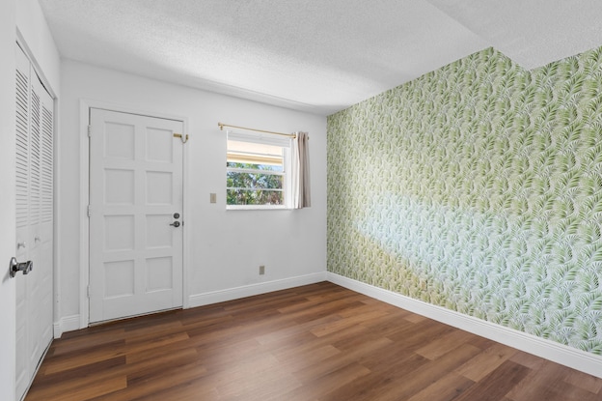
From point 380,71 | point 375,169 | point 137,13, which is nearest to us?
point 137,13

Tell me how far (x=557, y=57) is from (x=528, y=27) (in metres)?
0.63

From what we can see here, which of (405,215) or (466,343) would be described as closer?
(466,343)

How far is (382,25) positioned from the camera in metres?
2.23

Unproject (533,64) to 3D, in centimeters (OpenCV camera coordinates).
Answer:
(183, -107, 227)

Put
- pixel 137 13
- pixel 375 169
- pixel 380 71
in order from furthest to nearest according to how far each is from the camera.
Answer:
pixel 375 169
pixel 380 71
pixel 137 13

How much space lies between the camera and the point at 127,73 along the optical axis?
9.87 ft

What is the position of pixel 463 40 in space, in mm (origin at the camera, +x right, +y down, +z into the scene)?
(1375, -1355, 2432)

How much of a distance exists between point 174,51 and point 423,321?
3.54m

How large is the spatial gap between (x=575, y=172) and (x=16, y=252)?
374 centimetres

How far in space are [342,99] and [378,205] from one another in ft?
4.83

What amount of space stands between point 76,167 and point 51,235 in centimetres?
66

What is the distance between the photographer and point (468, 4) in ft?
5.28

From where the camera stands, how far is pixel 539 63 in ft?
7.38

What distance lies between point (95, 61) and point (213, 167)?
4.91 feet

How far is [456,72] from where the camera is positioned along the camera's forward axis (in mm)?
2826

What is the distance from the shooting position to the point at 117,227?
9.73ft

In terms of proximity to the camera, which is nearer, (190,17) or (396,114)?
(190,17)

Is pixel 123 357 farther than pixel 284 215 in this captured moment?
No

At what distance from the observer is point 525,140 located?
2.38 m

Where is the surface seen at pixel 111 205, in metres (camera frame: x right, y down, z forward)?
(-1.92, 0.05, 2.93)

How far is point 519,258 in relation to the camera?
2418 mm

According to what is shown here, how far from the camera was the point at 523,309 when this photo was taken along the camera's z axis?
2.40 m
